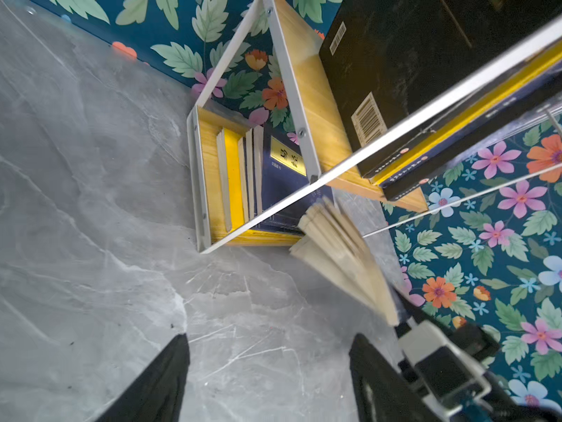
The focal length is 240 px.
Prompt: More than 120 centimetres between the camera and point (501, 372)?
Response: nope

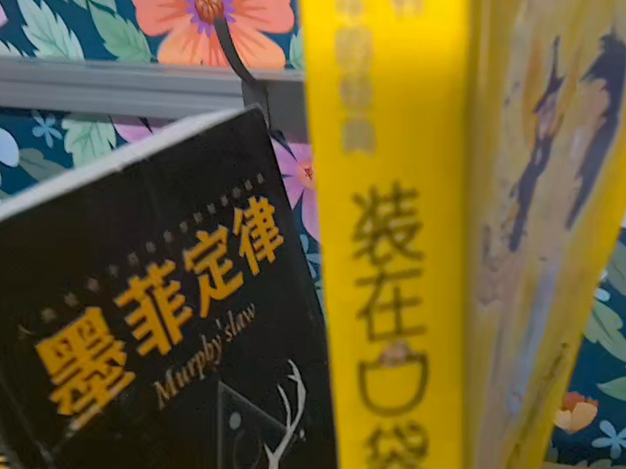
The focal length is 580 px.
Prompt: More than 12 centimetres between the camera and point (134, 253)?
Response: yep

